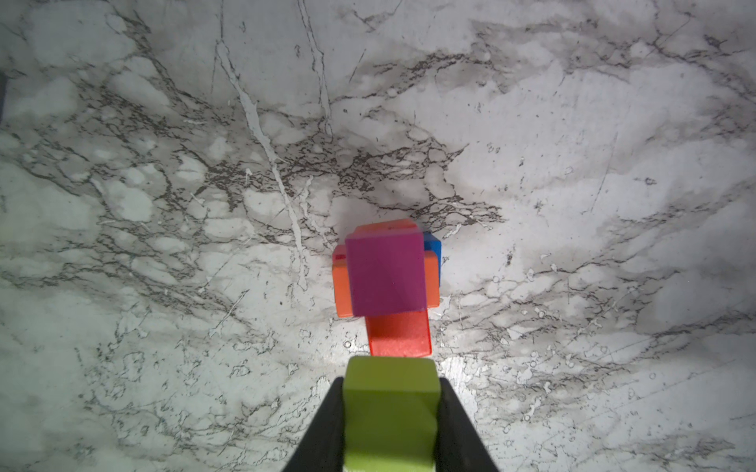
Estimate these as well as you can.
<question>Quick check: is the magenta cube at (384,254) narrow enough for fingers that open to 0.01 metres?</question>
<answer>nope</answer>
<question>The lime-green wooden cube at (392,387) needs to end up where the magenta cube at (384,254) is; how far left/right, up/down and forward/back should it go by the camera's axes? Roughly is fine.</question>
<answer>left by 0.00 metres, then up by 0.04 metres, then forward by 0.02 metres</answer>
